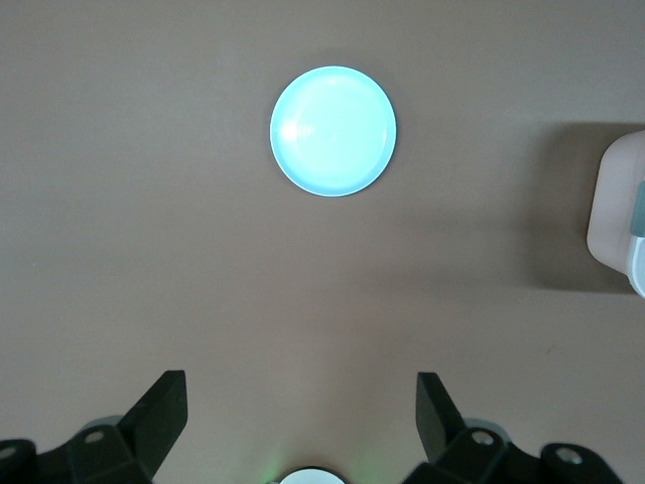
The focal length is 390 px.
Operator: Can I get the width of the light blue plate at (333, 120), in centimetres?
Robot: 18.5 cm.
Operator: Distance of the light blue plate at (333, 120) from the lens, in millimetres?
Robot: 581 mm.
